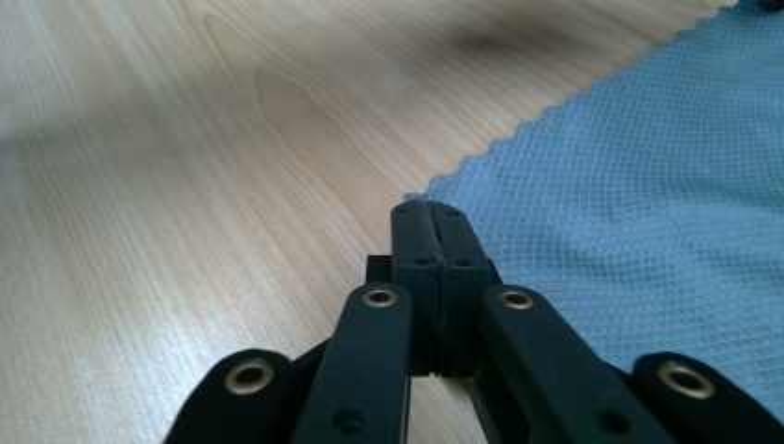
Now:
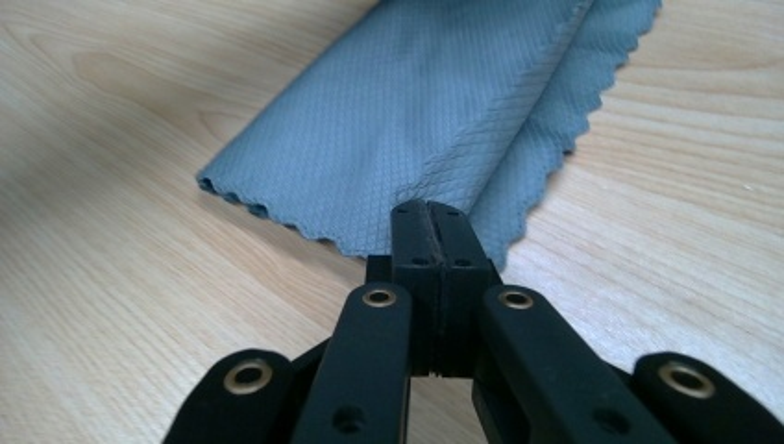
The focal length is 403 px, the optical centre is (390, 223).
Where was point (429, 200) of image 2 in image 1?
moved
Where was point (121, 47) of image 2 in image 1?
[319, 84]
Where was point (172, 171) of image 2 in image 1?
hidden
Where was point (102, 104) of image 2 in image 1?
[291, 178]
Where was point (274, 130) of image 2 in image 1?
hidden
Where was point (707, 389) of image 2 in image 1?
on the gripper
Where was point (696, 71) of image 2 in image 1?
out of view
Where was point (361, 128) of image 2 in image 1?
hidden
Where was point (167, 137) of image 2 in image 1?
hidden
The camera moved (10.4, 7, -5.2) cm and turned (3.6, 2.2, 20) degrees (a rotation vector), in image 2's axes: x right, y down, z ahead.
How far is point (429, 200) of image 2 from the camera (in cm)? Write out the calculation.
Match in image 1: it moved, so can't triangulate
Depth ≈ 11.7 cm
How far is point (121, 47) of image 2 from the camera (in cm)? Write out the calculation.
Match in image 1: (319, 84)
Lens distortion: small
Corrected for the turn = (319, 84) rotated by (-3.6, -2.2, -20) degrees = (266, 145)
Shift in x = 266 − 121 = 145 px
Pixels from centre = 266 − 390 = -124 px
Depth = (focal length × move right − pixels from centre × move ahead) / shift = (403 × 10.4 − (-124) × (-5.2)) / 145 = (4191.2 − 644.8) / 145 = 3546.4 / 145 = 24.5 cm
